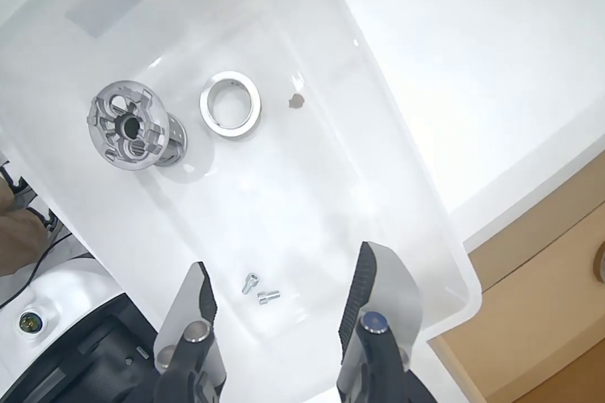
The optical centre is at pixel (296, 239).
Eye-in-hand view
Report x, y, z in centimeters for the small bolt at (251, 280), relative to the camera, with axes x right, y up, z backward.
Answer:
(-3.9, -3.7, -25.7)
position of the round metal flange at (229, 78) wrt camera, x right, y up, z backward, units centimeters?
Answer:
(-5.2, 13.5, -21.8)
